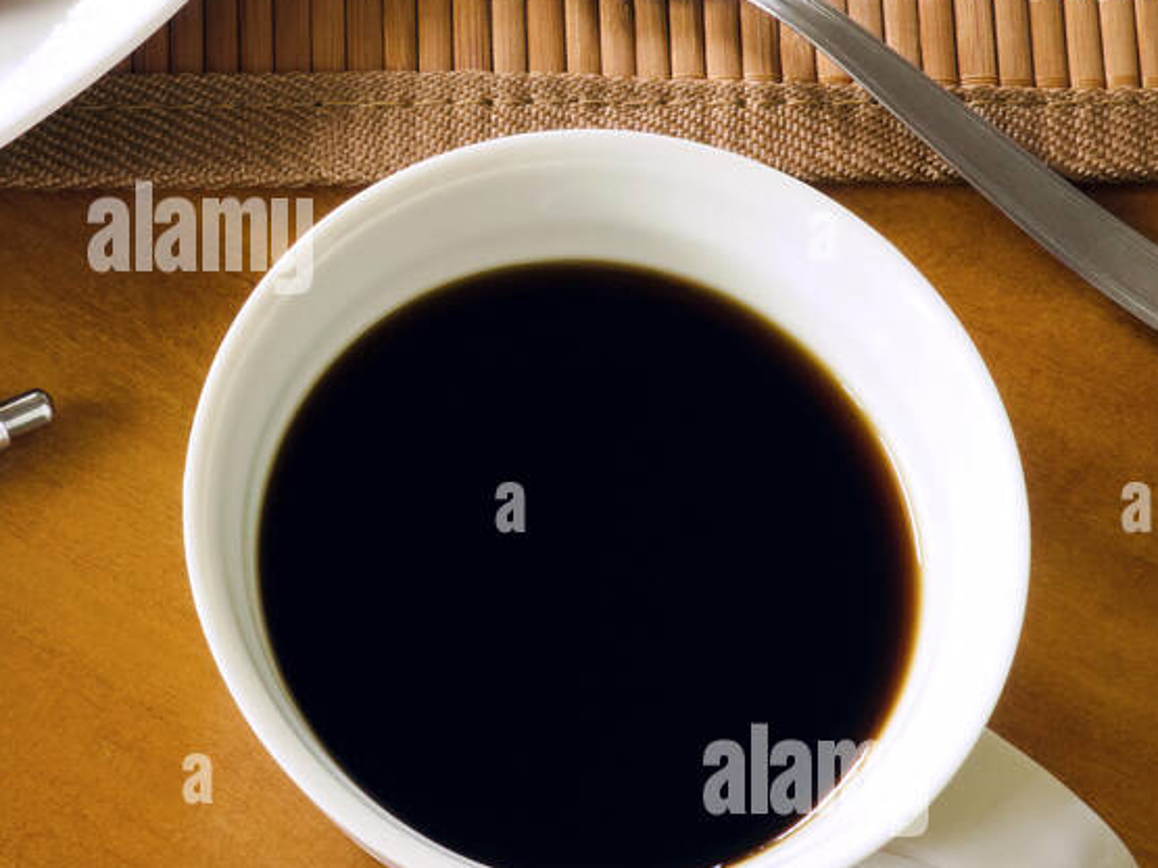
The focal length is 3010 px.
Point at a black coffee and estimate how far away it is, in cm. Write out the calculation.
Position in the image: (589, 572)
Endpoints: (280, 457), (894, 691)
Size in the image = sqrt((894 - 280)^2 + (691 - 457)^2) = 657 px
Real size ≈ 8.2 cm
Distance from the camera = focal length * real size / size in the image = 3010 * 8.2 / 657 = 37.6 cm
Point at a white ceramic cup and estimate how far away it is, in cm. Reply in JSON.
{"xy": [939, 449], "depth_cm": 36.5}
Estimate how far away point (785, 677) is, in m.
0.374
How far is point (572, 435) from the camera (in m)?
0.379
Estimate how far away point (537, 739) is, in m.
0.374
